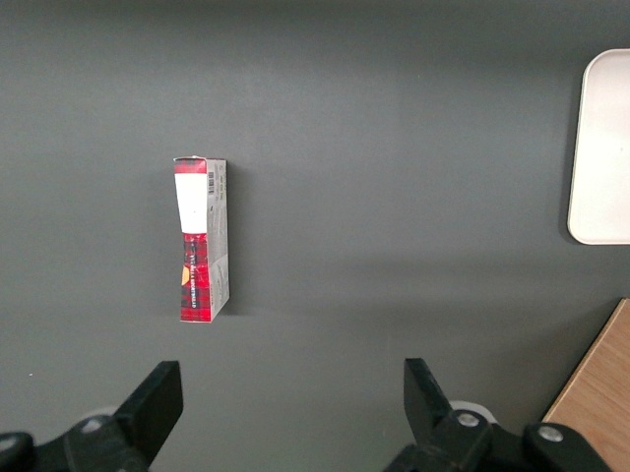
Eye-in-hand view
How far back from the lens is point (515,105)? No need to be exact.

~51 cm

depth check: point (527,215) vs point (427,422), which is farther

Point (527,215)

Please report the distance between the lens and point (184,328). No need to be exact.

~57 cm

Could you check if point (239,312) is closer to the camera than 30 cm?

No

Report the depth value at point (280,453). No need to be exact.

~61 cm

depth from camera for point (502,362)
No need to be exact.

~58 cm

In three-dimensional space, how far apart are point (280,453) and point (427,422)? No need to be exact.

~59 cm

